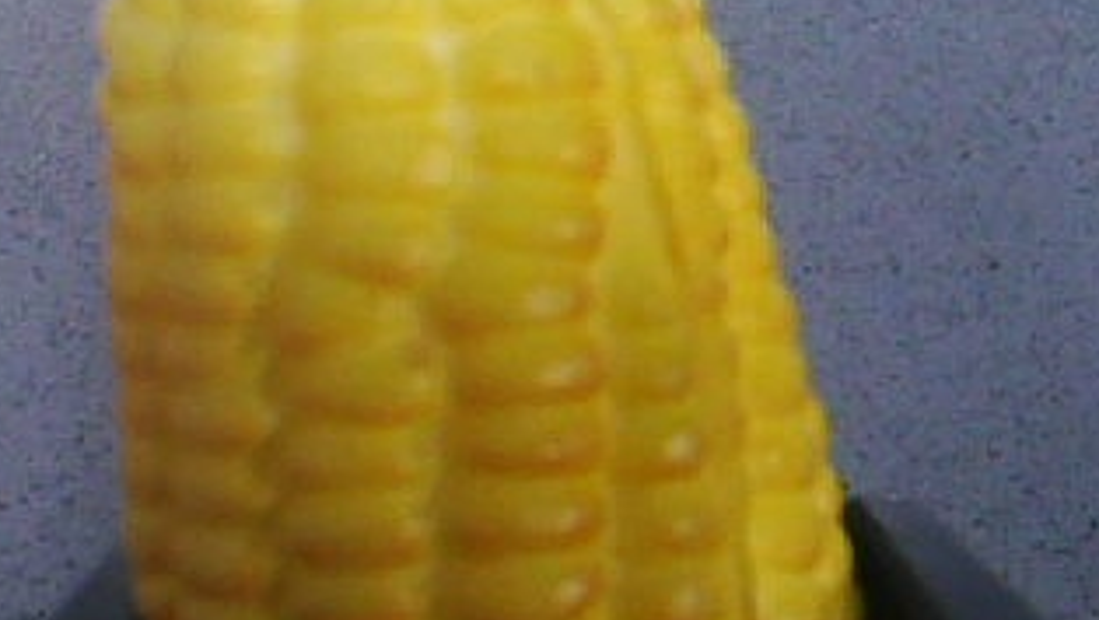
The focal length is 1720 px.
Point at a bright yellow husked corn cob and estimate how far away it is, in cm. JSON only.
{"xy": [495, 579], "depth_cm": 9.0}
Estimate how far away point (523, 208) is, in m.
0.09
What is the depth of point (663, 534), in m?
0.09
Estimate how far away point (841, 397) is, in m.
0.51
